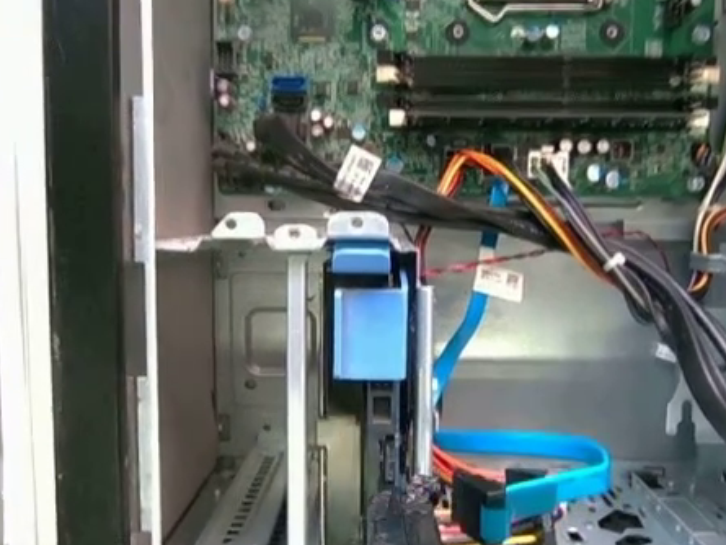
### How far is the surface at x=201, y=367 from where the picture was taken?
Approximately 31.4 cm.

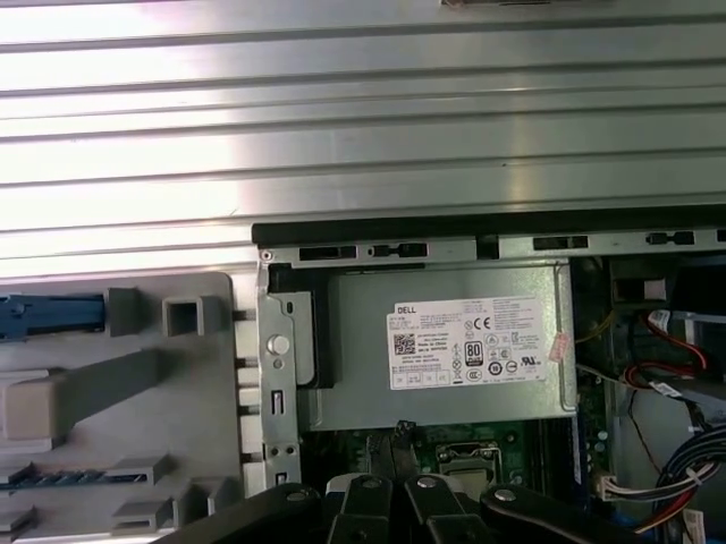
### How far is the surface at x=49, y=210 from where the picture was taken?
Approximately 37.5 cm.

